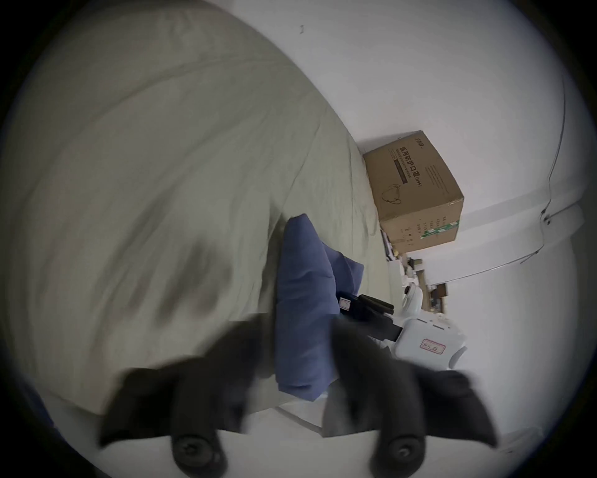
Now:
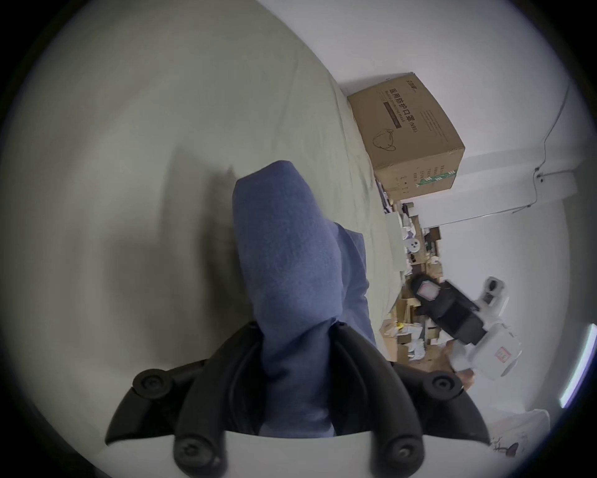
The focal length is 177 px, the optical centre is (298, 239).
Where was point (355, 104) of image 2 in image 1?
[369, 162]
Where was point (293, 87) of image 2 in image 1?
[314, 143]
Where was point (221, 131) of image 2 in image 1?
[265, 164]
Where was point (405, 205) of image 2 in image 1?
[412, 260]
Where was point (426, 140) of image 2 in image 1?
[428, 193]
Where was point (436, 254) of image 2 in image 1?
[441, 310]
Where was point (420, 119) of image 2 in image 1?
[425, 174]
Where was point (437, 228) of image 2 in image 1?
[443, 284]
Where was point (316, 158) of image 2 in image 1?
[323, 196]
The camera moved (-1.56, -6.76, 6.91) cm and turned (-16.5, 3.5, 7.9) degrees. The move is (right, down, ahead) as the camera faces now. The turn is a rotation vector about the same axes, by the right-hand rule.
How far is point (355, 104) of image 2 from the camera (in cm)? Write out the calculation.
In image 1: (369, 162)
Lens distortion: too large to triangulate
Estimated depth ≈ 83.0 cm
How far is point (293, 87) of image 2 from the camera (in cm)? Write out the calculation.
In image 1: (314, 143)
Lens distortion: too large to triangulate
Estimated depth ≈ 23.8 cm
